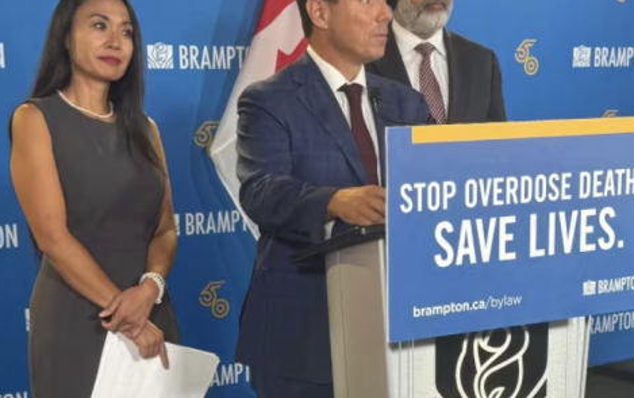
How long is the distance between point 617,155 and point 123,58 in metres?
1.11

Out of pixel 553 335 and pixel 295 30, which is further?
pixel 295 30

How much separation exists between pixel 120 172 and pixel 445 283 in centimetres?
103

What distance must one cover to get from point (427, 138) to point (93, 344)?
1.10m

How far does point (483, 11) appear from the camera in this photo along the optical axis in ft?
15.5

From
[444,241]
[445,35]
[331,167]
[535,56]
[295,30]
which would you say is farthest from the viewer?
[535,56]

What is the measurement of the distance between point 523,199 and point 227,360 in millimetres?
2849

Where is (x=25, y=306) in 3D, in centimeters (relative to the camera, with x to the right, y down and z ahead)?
(-99, 36, 390)

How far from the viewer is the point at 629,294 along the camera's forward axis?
1746mm

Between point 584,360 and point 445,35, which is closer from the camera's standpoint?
point 584,360

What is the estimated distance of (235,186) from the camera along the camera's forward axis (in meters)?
4.07

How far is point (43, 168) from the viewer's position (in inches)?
90.5

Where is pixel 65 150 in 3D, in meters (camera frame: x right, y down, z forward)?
(-0.51, -0.10, 2.33)

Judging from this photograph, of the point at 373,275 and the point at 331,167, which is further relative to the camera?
the point at 331,167

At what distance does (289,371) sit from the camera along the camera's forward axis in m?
2.31

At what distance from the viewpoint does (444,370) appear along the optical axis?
5.41 ft

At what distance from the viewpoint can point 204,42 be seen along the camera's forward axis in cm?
415

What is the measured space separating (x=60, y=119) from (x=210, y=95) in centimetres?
185

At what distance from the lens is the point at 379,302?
1.63 meters

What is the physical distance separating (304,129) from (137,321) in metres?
0.52

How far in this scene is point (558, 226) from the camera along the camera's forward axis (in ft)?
5.40

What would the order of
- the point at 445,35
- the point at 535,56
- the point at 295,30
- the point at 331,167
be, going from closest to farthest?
the point at 331,167 → the point at 445,35 → the point at 295,30 → the point at 535,56

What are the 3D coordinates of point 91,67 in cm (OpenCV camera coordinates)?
(-46, -27, 236)
